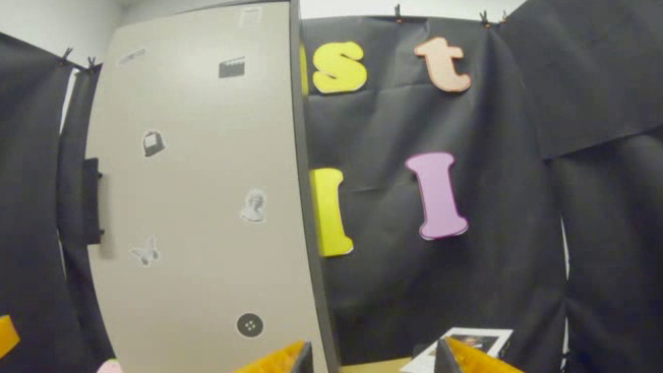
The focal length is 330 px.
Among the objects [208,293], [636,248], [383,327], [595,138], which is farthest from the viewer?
[383,327]

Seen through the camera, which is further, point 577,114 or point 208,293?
point 577,114

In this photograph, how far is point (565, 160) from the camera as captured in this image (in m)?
0.930

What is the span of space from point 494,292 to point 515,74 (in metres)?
1.009

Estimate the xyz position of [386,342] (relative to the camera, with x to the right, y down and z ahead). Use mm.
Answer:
(194, 645, 1069)

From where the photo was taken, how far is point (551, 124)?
98.5cm

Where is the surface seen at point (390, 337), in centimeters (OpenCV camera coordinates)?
(20.9, 62.6, 107.0)

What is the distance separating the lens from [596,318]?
2.438ft

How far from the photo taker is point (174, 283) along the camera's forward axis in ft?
1.502

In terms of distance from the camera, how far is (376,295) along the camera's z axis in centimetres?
110.5

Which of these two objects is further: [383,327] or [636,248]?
[383,327]

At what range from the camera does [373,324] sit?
3.578 feet

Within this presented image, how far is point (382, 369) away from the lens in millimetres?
727

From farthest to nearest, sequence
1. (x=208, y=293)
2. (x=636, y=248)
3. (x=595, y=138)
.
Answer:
(x=595, y=138) → (x=636, y=248) → (x=208, y=293)

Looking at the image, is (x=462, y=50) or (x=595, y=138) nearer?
(x=595, y=138)

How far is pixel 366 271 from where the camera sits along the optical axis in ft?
3.701

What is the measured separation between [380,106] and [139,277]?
1104 millimetres

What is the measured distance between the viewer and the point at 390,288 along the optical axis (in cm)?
110.3

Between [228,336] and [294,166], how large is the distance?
0.313 m

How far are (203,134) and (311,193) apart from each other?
21.0 cm

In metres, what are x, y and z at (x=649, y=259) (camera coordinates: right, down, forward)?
(0.872, 0.202, 0.567)

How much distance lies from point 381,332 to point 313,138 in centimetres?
87.4

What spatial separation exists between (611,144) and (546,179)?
1.157ft
